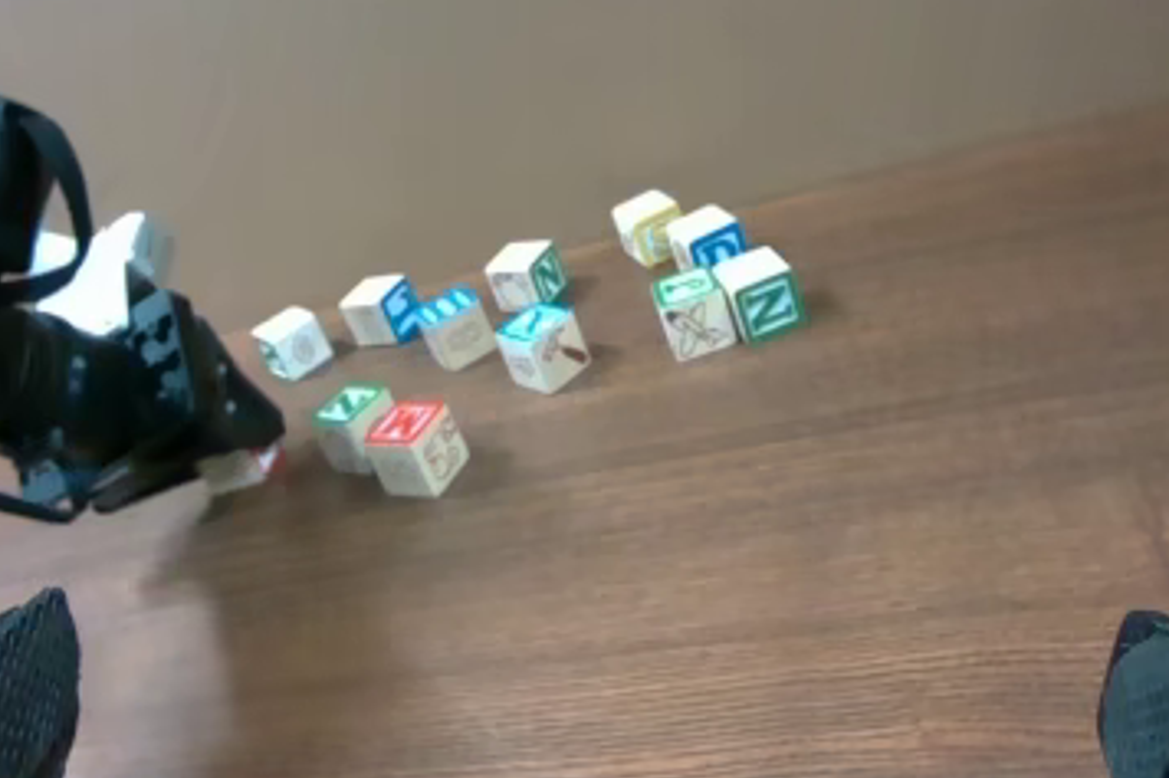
Q1. Planning a pinch grasp on the pale wooden cube at (415, 441): how wide is it in centimeters?
A1. 4.3

